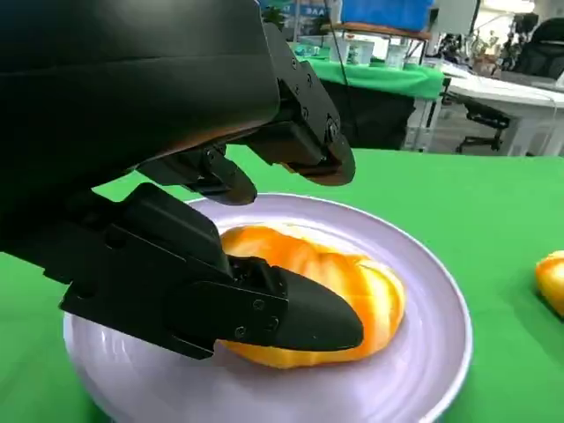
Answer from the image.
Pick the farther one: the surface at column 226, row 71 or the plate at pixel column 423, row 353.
the plate at pixel column 423, row 353
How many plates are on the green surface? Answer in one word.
One
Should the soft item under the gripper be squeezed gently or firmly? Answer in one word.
Gently
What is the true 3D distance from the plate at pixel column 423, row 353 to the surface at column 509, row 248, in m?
0.165 metres
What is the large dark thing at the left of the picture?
A black robot gripper
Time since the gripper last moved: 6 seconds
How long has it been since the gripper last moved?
6 seconds
